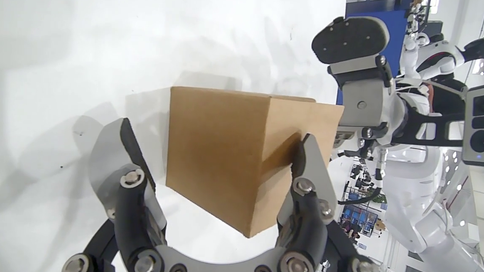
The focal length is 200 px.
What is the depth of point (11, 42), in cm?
8.1
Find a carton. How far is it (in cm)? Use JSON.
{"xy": [213, 158], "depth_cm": 12.9}
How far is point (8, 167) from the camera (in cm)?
9.0
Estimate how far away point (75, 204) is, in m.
0.116
